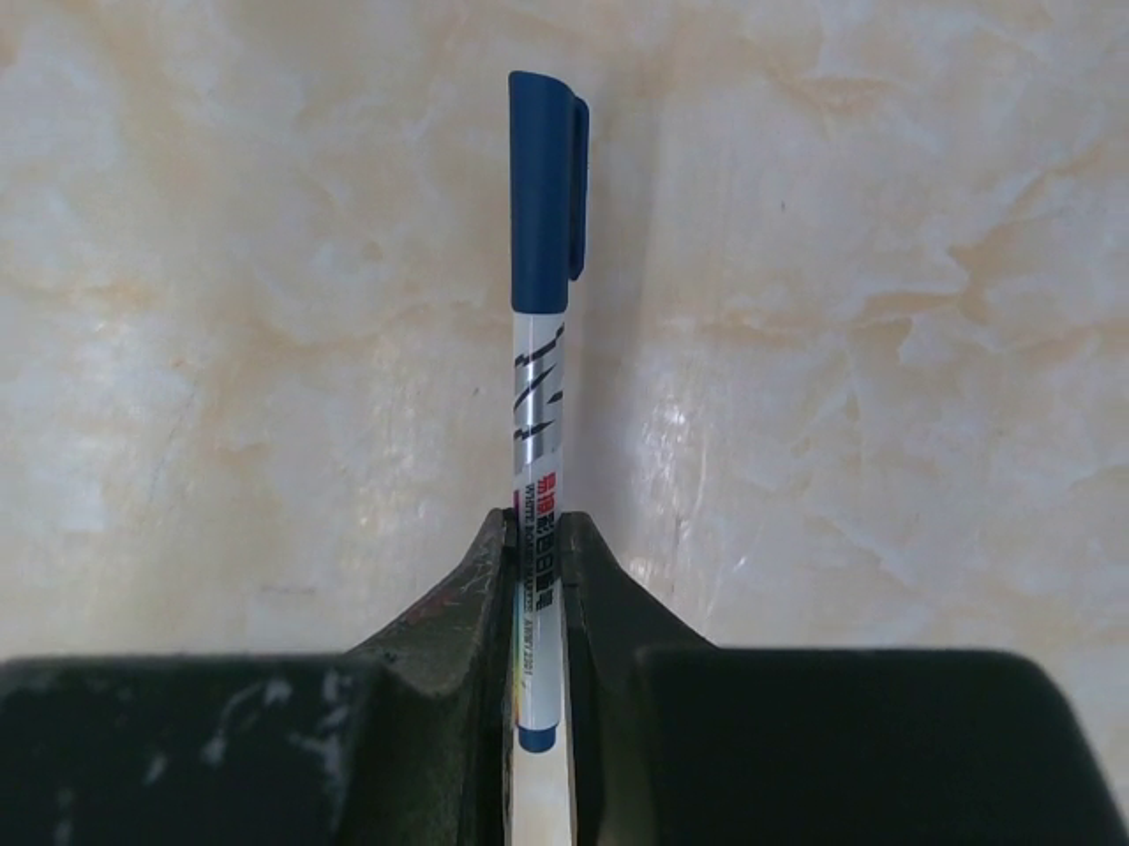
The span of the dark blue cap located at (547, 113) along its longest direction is 0.040 m.
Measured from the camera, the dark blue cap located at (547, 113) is 0.117 m away.
